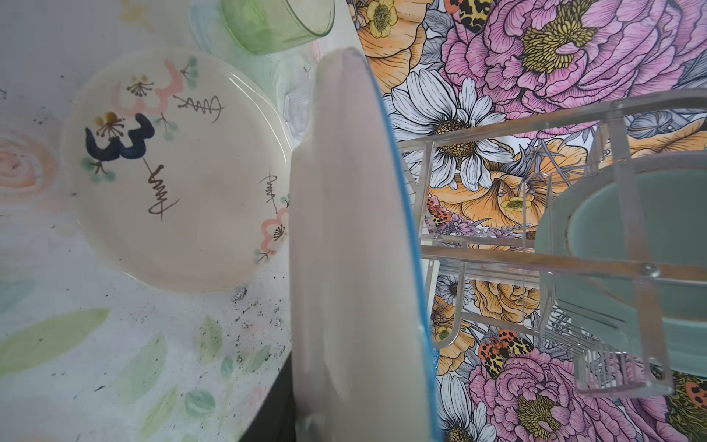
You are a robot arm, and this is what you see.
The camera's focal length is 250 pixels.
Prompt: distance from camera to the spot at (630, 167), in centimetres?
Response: approx. 22.4 centimetres

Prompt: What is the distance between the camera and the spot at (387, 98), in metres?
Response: approx. 0.573 metres

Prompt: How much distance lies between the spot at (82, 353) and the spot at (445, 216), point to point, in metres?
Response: approx. 0.810 metres

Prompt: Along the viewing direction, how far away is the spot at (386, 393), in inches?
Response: approx. 2.1 inches

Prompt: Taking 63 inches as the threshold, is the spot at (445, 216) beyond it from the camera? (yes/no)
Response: no

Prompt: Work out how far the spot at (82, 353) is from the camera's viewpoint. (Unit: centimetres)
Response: approx. 17.1 centimetres

